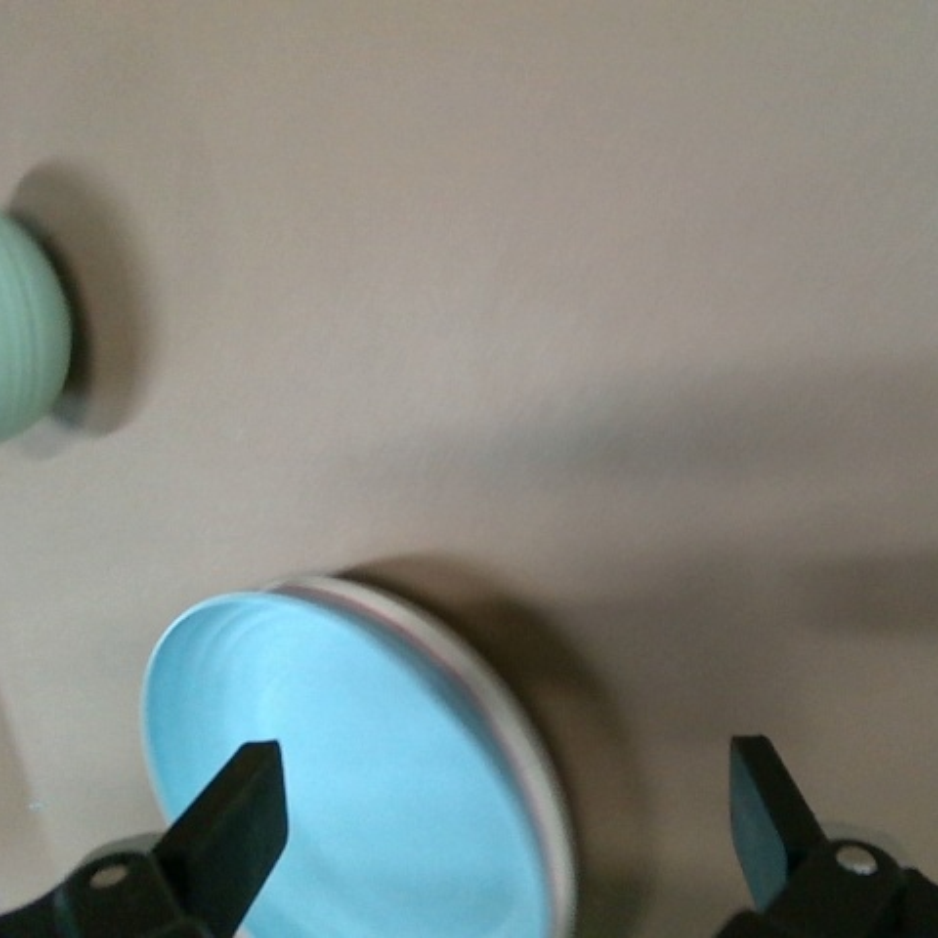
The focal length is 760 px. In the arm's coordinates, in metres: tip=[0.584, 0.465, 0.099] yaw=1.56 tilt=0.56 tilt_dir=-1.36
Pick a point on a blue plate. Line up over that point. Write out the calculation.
Blue plate: pixel (423, 839)
Going straight down, the gripper lands at: (683, 592)
Gap right in the picture ≈ -0.098 m
Gap up in the picture ≈ -0.117 m
Picture right, in the arm's axes = (cos(yaw), sin(yaw)) = (cos(1.56), sin(1.56)) = (0.011, 1.000)
Picture up, in the arm's axes = (-sin(yaw), cos(yaw)) = (-1.000, 0.011)
Move = gap right × picture right + gap up × picture up = -0.098 × (0.011, 1.000) + (-0.117) × (-1.000, 0.011) = (0.116, -0.099) m
Target = tip + move = (0.584, 0.465) + (0.116, -0.099) = (0.700, 0.366) m
Length of the move = √(0.116² + (-0.099)²) = 0.153 m
Already lined up (within 0.02 m)? 0.153 ≥ 0.02, so no
